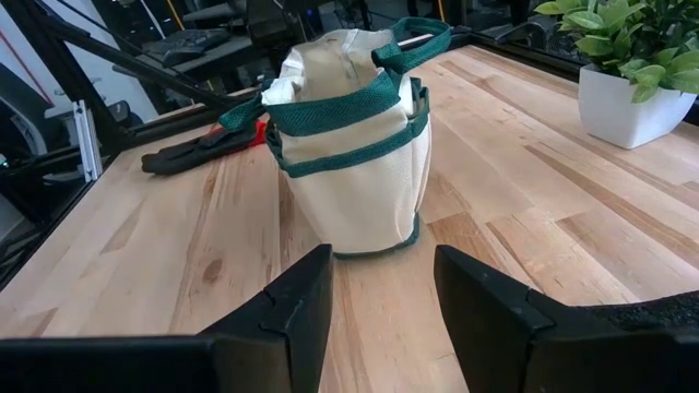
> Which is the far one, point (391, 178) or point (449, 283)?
point (391, 178)
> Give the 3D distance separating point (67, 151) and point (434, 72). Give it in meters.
0.732 m
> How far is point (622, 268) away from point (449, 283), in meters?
0.207 m
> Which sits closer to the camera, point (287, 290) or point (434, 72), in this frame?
point (287, 290)
